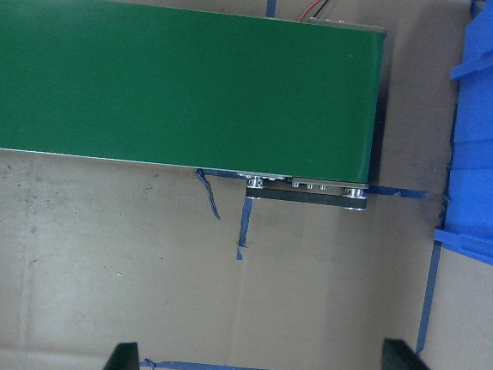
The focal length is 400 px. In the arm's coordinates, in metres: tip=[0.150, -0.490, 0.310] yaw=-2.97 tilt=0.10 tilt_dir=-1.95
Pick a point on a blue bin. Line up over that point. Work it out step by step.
Blue bin: at (471, 232)
Where the gripper would land: (225, 248)
Offset right in the image: about 0.260 m
Offset up in the image: about 0.018 m
Image right, in the arm's axes = (cos(yaw), sin(yaw)) = (cos(-2.97), sin(-2.97)) = (-0.985, -0.171)
Image up, in the arm's axes = (-sin(yaw), cos(yaw)) = (0.171, -0.985)
Move = offset right * image right + offset up * image up = 0.260 * (-0.985, -0.171) + 0.018 * (0.171, -0.985) = (-0.253, -0.062) m
New position = tip + move = (0.150, -0.490) + (-0.253, -0.062) = (-0.103, -0.552) m
Distance to move = sqrt((-0.253)^2 + (-0.062)^2) = 0.260 m
Lined up before moving (within 0.02 m)? 0.260 >= 0.02, so no
